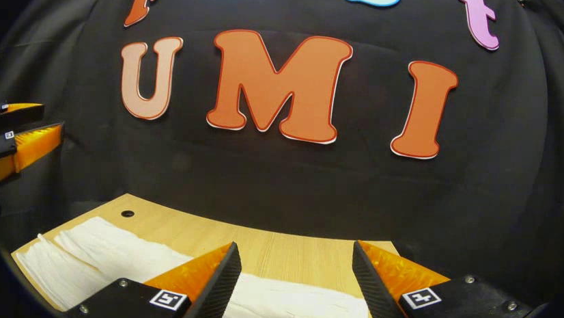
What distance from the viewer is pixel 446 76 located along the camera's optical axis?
0.463 metres

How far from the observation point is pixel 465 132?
1.668 ft

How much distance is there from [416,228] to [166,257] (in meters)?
0.827

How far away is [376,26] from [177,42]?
58.5 cm

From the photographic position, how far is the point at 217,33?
0.512 metres

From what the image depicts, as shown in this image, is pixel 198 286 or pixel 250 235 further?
pixel 250 235

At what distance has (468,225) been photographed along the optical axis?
2.047 feet

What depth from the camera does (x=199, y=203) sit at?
2.312 ft

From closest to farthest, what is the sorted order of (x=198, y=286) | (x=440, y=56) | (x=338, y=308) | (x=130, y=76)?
(x=198, y=286) → (x=338, y=308) → (x=440, y=56) → (x=130, y=76)

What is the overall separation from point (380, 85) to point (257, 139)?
379 mm

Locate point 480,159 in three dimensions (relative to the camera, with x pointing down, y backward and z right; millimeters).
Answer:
(9, -528, 692)

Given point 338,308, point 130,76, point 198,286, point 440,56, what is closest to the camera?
point 198,286

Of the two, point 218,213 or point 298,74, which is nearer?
point 298,74

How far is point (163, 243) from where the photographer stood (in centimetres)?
51.5

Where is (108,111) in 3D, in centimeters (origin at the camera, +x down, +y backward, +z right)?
(-19.3, -61.6, -66.7)

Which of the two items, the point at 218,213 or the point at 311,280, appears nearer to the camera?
the point at 311,280

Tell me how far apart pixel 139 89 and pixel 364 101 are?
0.706 metres

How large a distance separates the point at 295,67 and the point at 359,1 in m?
0.314

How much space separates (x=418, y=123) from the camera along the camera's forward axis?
52.6cm

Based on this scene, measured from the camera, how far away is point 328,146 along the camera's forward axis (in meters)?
0.588

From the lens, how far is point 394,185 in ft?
1.999

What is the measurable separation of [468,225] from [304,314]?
0.785 m

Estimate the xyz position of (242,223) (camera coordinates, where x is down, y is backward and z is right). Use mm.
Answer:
(251, -715, -139)
